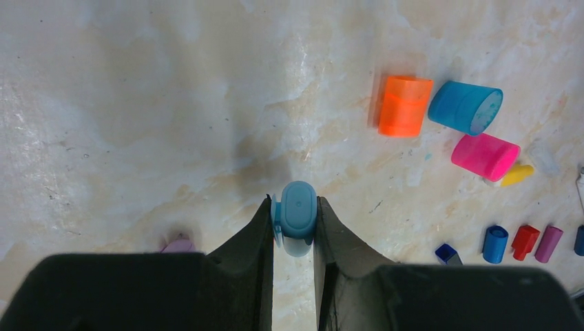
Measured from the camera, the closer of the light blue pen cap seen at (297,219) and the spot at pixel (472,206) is the light blue pen cap seen at (297,219).
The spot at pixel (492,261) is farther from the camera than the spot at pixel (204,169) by 116 mm.
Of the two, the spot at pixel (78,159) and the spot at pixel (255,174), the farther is the spot at pixel (255,174).
